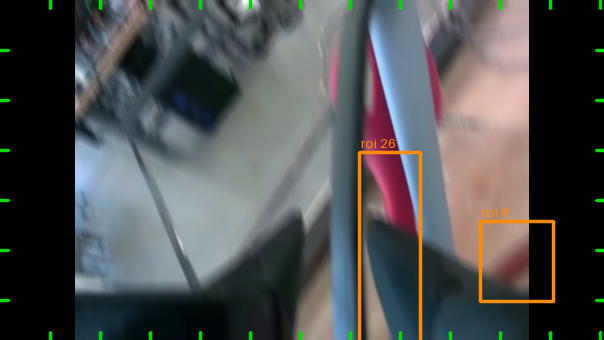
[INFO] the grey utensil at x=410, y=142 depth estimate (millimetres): 119
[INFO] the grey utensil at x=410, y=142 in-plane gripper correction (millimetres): right by 29, up by 26
